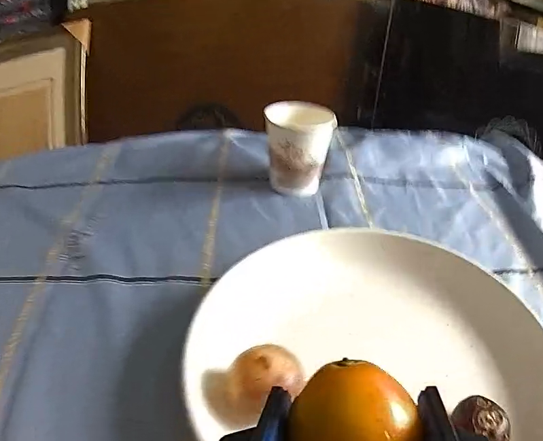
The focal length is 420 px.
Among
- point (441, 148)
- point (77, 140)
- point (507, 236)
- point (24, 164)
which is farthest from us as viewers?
point (77, 140)

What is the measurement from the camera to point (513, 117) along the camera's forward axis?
1185mm

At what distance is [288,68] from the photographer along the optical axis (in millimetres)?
1196

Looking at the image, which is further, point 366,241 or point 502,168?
point 502,168

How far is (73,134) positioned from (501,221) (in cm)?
113.6

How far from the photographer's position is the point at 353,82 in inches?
48.28

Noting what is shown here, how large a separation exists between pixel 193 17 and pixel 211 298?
1.065 m

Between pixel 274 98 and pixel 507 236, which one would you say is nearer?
pixel 507 236

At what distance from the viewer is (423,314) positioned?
30.7 cm

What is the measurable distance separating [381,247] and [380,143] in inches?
10.25

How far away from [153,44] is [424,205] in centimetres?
98.9

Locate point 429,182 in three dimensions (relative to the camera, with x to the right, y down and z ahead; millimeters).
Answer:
(196, -52, 501)

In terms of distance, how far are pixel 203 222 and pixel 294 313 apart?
0.151 metres

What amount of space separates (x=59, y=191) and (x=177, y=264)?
0.216 meters

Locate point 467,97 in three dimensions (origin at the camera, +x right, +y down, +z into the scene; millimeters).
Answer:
(579, -403, 1154)

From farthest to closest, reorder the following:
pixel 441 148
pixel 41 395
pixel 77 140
pixel 77 140
pixel 441 148
pixel 41 395

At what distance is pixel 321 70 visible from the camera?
3.953 feet

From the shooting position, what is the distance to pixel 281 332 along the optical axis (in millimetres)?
288

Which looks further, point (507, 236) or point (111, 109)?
point (111, 109)

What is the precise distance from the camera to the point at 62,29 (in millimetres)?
1028

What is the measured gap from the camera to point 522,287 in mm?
346

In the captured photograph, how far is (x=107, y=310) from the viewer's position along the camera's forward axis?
0.310m

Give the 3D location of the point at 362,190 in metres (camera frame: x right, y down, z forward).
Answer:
(0.102, -0.035, 0.467)
